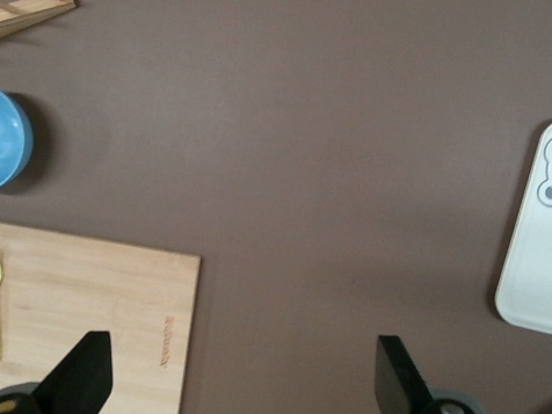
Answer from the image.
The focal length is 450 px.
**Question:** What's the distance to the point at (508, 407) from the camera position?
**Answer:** 59.4 cm

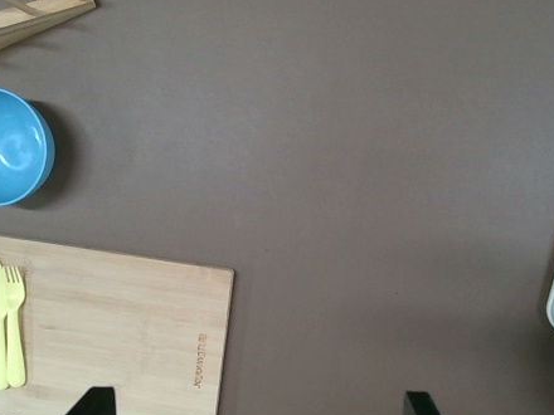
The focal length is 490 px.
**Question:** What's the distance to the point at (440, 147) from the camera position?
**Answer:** 57.7 cm

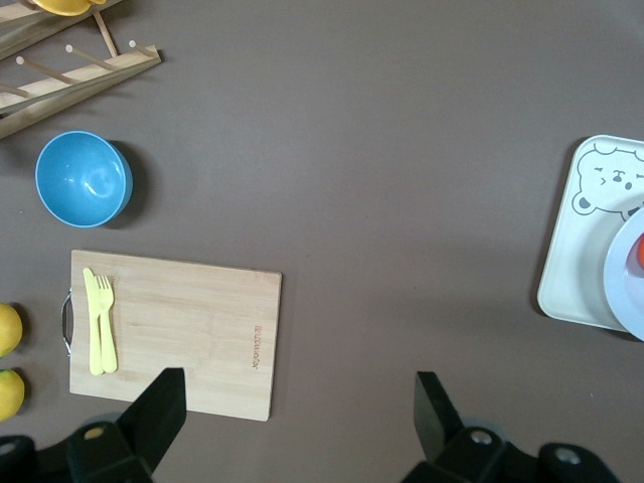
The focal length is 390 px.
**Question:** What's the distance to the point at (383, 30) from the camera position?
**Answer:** 54.6 cm

